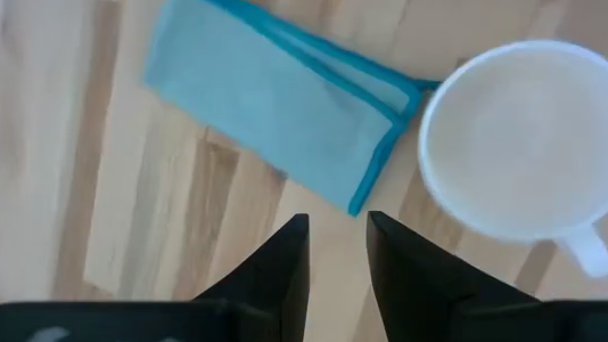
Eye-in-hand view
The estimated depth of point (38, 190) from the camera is 36.8 cm.
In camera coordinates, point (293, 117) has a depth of 26.8 cm.
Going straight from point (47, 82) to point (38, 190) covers 11.1 cm.
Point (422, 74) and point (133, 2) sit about 23.4 cm from each other.
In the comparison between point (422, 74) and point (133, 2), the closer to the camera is point (422, 74).
